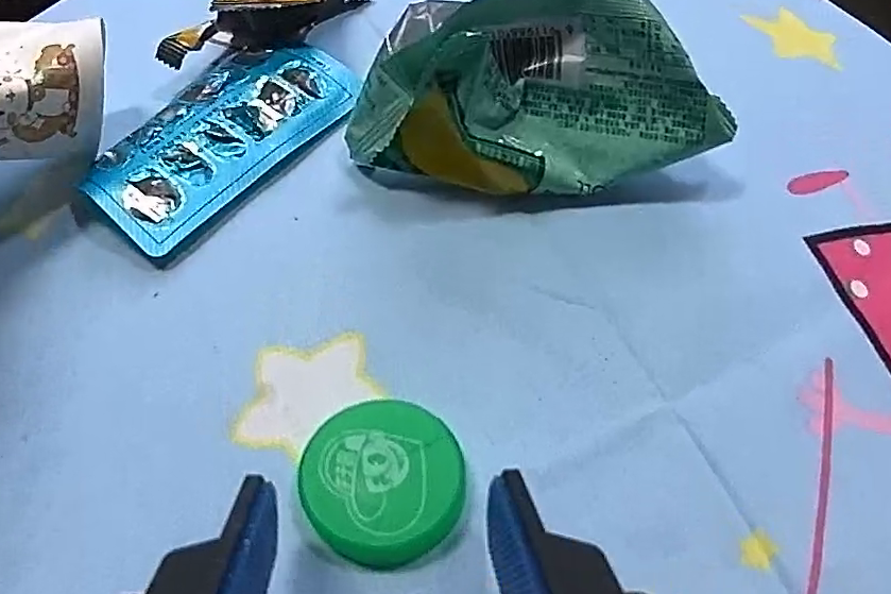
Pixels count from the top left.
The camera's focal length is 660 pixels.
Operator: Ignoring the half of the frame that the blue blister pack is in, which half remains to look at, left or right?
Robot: right
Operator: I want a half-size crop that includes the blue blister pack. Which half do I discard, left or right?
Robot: right
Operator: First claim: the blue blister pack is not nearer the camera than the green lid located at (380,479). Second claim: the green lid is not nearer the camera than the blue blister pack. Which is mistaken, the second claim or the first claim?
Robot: the second claim
